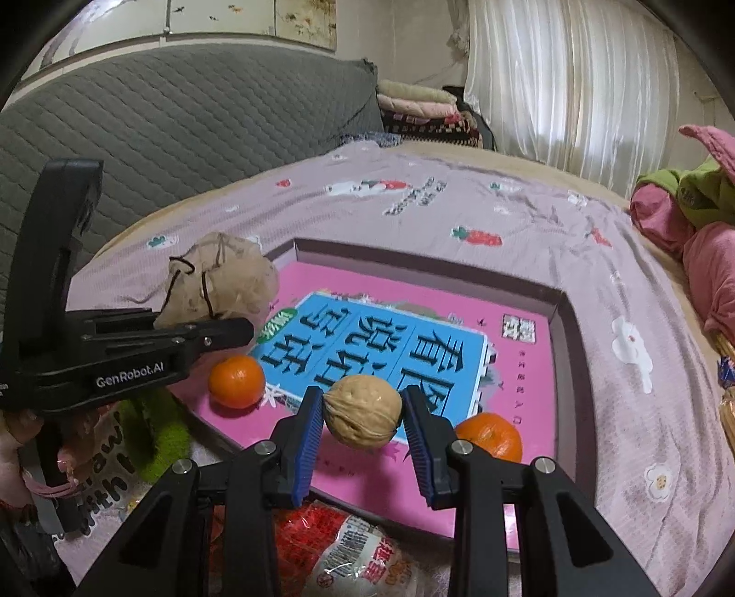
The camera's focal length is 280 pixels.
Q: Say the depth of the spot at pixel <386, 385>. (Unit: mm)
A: Roughly 114 millimeters from the viewpoint.
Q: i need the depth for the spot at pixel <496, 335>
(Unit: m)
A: The depth is 0.215 meters.
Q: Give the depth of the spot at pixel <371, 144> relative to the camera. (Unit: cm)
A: Its depth is about 90.7 centimeters.
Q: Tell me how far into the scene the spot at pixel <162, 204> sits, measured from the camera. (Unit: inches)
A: The depth is 22.3 inches.
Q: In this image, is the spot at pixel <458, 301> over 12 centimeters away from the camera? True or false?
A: True
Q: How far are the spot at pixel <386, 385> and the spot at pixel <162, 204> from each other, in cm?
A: That's roughly 79.1 centimeters.
